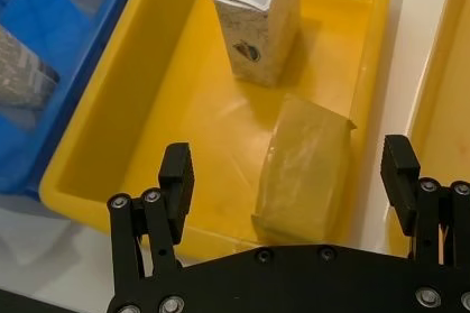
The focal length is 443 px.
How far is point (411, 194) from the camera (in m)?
0.16
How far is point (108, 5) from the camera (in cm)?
31.5
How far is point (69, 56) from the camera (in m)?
0.39
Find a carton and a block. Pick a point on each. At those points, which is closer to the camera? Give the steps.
Carton: pixel (258, 10), depth ≈ 25.7 cm
Block: pixel (303, 167), depth ≈ 20.5 cm
Depths: 20.5 < 25.7
Closer: block
